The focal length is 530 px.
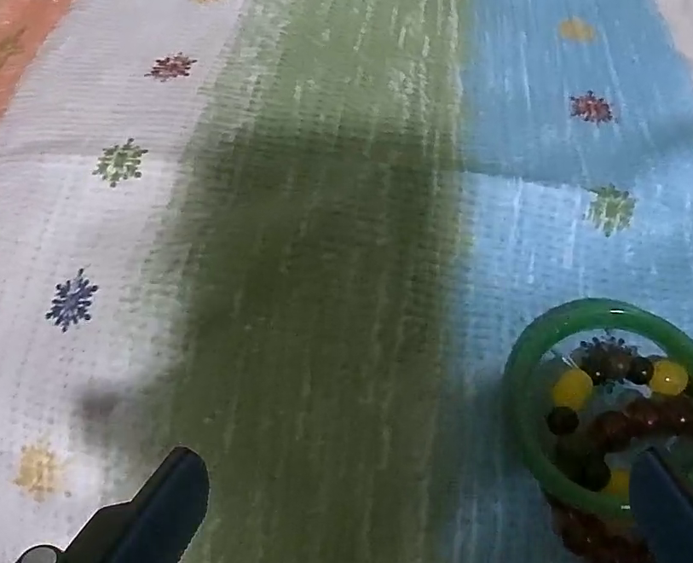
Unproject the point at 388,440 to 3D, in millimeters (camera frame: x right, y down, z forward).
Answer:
(12, 47, 150)

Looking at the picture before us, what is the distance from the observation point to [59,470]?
0.476ft

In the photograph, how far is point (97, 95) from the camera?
0.210 metres

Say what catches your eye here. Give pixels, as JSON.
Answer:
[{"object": "green bangle", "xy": [615, 403]}]

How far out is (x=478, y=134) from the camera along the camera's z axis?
19.7 centimetres

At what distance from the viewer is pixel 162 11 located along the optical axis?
0.771ft

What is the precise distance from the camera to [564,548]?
5.32 inches

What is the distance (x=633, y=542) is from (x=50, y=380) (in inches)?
7.82

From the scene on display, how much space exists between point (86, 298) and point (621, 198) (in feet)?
0.662

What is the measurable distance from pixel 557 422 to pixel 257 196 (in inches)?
4.98

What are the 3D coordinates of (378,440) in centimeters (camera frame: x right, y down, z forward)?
(0.9, 4.7, 15.0)

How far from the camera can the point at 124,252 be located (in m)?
0.176

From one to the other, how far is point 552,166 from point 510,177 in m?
0.020

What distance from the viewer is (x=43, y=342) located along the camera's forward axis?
16.3 cm

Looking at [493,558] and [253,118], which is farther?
[253,118]

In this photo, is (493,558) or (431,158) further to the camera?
(431,158)

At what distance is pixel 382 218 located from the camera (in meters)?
0.180

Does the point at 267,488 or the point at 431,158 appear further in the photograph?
the point at 431,158
